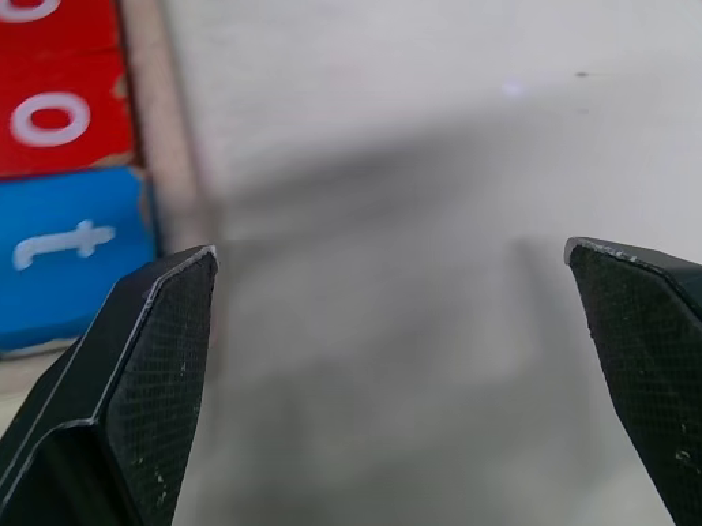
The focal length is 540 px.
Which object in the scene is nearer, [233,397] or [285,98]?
[233,397]

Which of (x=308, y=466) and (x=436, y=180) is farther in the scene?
(x=436, y=180)

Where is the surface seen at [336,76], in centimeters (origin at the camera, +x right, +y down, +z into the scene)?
(-0.4, -5.1, 14.5)

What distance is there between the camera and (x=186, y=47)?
5.27 inches

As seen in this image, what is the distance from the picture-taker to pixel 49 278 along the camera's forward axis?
3.63 inches

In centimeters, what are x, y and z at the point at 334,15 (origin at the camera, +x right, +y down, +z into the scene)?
(-0.5, -7.3, 15.5)

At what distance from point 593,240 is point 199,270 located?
7.1cm

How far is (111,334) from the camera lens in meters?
0.065

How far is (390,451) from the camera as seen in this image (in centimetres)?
10.6

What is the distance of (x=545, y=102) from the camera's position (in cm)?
15.4

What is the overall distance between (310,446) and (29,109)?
8.9cm

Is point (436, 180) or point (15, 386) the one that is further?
point (436, 180)

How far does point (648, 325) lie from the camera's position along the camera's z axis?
7.9 cm

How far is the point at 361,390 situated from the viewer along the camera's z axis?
0.110 m

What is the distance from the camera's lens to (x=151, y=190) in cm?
11.3

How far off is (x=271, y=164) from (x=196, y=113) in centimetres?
2.2

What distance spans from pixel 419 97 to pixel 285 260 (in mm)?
64

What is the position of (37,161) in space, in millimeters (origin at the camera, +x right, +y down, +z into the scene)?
(-62, -20, 101)

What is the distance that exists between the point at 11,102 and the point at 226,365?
70 millimetres

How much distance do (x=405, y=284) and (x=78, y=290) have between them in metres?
0.067

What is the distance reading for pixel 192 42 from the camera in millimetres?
136
